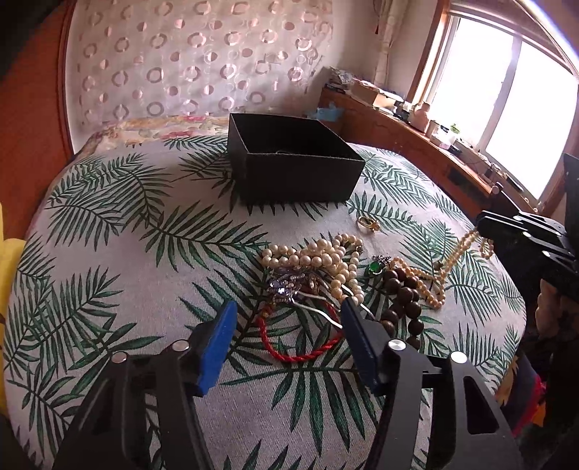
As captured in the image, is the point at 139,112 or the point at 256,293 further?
the point at 139,112

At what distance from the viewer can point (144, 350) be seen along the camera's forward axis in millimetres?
106

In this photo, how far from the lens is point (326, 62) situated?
63.58 inches

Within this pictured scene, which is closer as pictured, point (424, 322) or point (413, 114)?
point (424, 322)

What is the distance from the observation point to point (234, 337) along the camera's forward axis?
0.425ft

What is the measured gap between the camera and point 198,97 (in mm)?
1520

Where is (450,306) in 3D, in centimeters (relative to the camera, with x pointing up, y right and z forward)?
(-6.3, 17.1, 18.4)

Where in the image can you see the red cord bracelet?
[300,340]

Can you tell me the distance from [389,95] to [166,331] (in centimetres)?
201.8

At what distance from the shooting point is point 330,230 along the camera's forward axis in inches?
8.51

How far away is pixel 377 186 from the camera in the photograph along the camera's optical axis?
31.0cm

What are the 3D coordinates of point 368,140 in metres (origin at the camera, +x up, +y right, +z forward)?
(0.843, 0.630, 1.543)

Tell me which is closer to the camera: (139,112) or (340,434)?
(340,434)

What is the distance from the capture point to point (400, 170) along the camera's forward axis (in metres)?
0.393

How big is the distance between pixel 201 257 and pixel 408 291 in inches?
6.48

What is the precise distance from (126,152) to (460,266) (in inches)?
19.82

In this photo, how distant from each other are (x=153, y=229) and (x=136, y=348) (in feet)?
0.345

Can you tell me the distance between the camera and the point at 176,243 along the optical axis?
16.7 centimetres
